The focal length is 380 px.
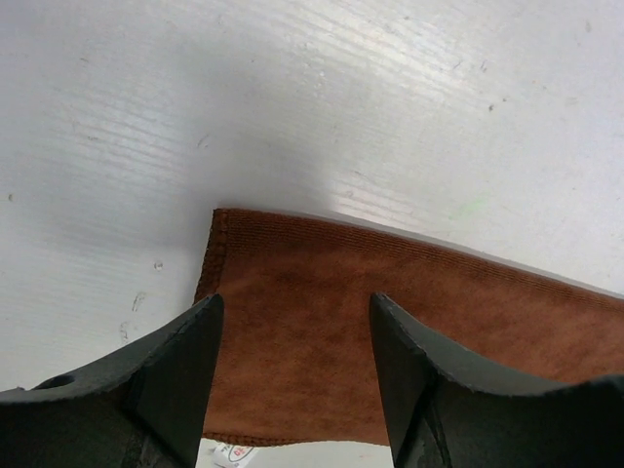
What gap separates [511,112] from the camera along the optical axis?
16.9 centimetres

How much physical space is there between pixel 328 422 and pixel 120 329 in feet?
0.452

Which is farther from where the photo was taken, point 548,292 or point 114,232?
point 548,292

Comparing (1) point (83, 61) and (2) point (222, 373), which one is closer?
(1) point (83, 61)

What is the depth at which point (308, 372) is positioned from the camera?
0.217 m

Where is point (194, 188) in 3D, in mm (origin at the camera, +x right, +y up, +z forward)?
(-52, 20, 160)

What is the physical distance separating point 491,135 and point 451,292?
84 mm

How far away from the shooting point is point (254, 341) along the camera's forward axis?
20.0cm

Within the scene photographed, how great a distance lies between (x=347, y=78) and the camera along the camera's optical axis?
0.495 feet

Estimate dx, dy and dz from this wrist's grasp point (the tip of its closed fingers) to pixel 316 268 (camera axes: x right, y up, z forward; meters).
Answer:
(0.007, 0.009, 0.038)

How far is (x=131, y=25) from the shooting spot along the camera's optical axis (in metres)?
0.131

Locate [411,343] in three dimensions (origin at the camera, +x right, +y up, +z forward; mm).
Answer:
(23, -27, 95)

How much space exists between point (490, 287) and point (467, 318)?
0.023 meters

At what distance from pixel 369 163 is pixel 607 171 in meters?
0.128

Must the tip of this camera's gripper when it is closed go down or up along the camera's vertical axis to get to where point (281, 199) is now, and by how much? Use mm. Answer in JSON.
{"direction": "up", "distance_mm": 41}

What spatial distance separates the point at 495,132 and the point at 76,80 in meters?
0.172

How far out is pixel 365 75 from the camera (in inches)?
5.96

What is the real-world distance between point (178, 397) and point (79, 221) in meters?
0.100

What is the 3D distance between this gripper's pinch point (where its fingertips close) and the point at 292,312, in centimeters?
5.0

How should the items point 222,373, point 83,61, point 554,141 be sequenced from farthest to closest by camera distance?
point 222,373 → point 554,141 → point 83,61

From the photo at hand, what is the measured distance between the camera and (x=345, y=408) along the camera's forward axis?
0.776 ft

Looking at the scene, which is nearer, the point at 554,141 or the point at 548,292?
the point at 554,141

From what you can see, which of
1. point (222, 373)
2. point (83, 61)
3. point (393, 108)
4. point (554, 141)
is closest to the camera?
point (83, 61)

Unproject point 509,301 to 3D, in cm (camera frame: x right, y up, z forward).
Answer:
(11.0, -3.7, 21.6)

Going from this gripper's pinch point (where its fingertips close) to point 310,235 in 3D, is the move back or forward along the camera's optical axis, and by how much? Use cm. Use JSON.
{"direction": "forward", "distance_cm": 2.8}

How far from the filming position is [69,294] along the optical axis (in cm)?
17.2

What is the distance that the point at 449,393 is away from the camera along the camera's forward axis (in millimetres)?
66
